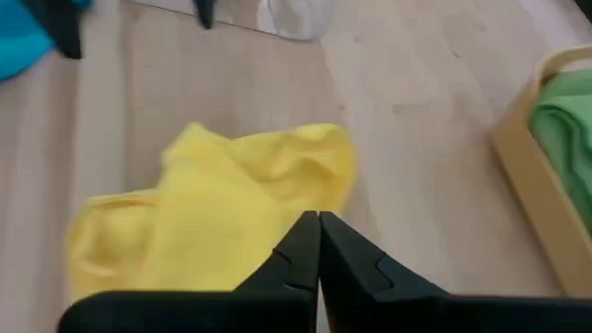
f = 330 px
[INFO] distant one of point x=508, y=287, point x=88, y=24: Point x=88, y=24.
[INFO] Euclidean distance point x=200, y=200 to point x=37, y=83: 22 centimeters.
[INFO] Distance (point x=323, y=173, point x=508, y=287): 16 centimeters.
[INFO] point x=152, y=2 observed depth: 33 centimeters.
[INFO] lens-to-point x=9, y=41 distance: 28 centimeters.
